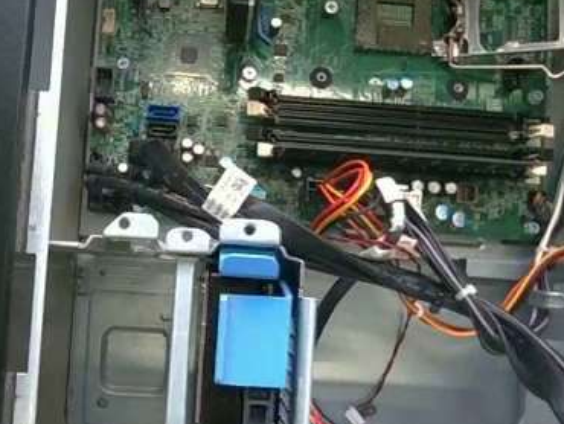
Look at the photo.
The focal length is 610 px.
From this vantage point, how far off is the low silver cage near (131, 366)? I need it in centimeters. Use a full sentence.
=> Relative to the camera, the low silver cage near (131, 366) sits at a depth of 31.6 centimeters.
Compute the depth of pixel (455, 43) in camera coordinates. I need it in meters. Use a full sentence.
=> The estimated depth of pixel (455, 43) from the camera is 0.337 meters.
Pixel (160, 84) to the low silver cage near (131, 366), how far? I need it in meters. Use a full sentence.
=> The direct distance between pixel (160, 84) and the low silver cage near (131, 366) works out to 0.151 meters.
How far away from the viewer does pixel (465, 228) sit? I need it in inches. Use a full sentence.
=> Pixel (465, 228) lies at roughly 13.0 inches from the camera.
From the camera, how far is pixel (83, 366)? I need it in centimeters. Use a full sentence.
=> The z-distance from the camera to pixel (83, 366) is 31.2 centimeters.
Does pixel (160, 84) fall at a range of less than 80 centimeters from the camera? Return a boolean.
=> True
